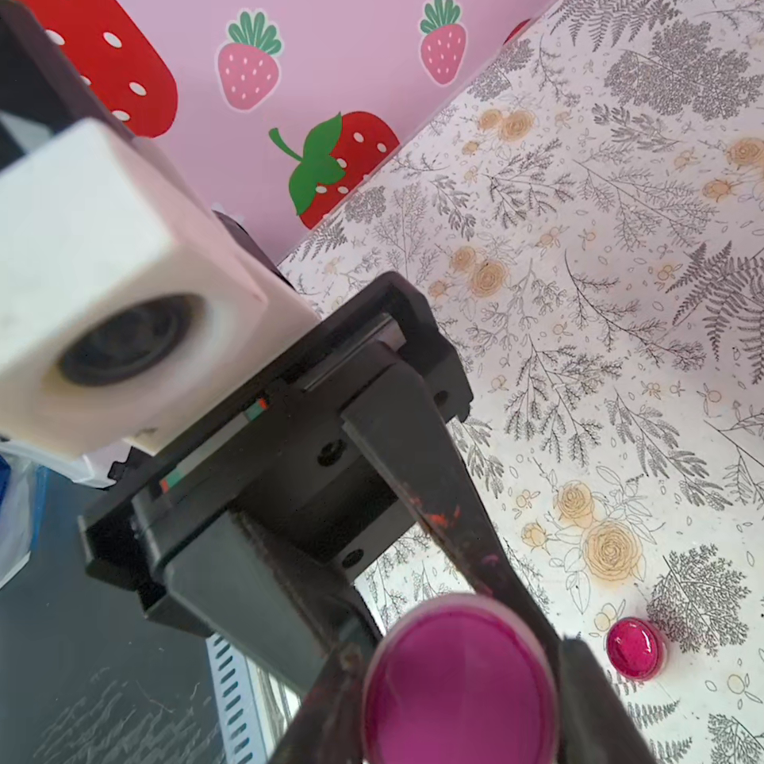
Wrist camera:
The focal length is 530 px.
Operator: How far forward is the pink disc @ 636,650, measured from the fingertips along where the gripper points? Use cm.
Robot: 15.7 centimeters
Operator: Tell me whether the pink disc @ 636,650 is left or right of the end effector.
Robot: Right
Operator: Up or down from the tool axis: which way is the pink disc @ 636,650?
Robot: Down
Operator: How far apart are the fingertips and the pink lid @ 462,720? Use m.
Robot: 0.014 meters
